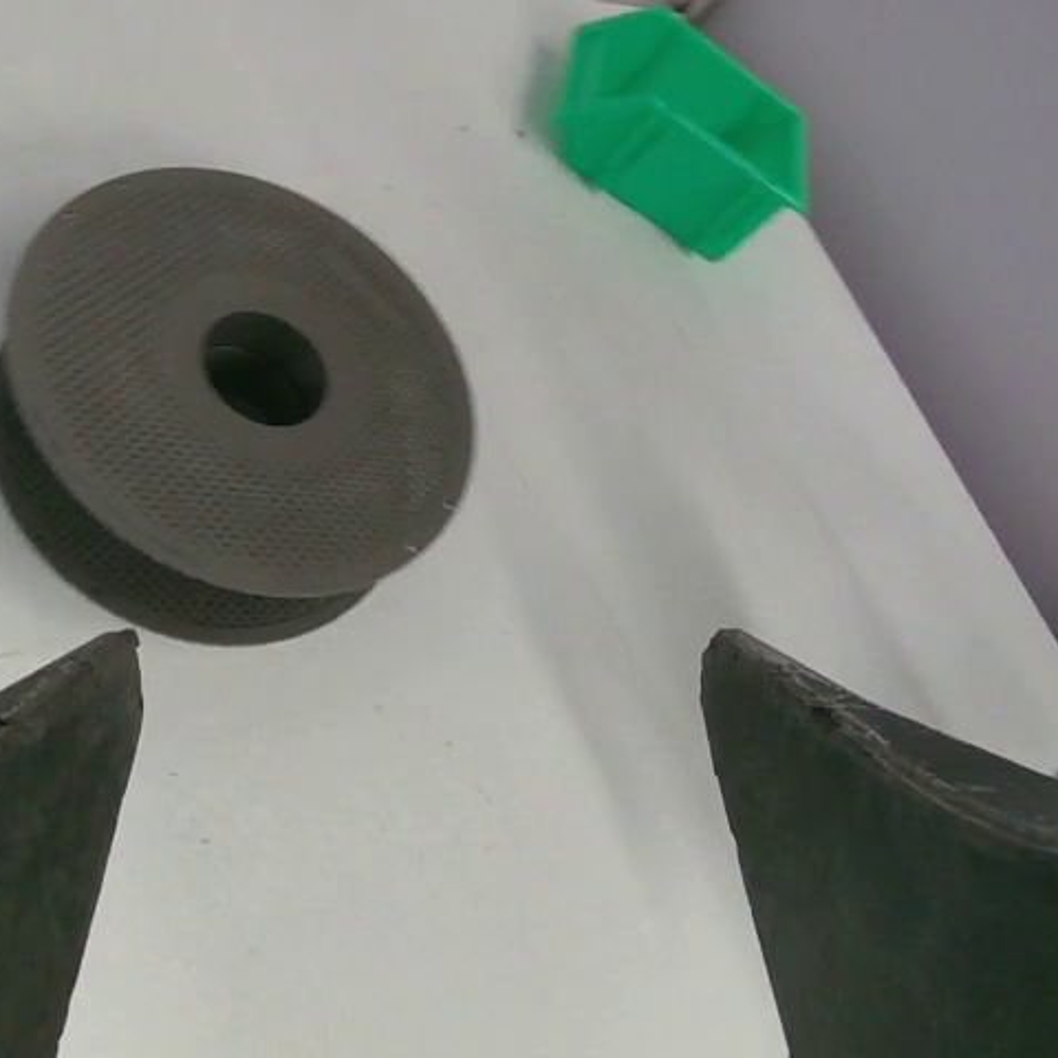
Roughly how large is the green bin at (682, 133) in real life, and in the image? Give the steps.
Physical size ≈ 18.5 cm
Edges: (572, 50), (774, 210)
Size in the image = √((774 - 572)² + (210 - 50)²) = 258 px
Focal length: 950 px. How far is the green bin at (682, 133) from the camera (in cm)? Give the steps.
Depth = focal length × physical size / size in the image = 950 × 18.5 / 258 = 68.1 cm
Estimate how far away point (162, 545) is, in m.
0.33
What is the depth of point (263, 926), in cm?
36.3
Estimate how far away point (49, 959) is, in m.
0.11
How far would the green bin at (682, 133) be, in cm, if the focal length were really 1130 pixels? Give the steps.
Depth = focal length × physical size / size in the image = 1130 × 18.5 / 258 = 81.0 cm
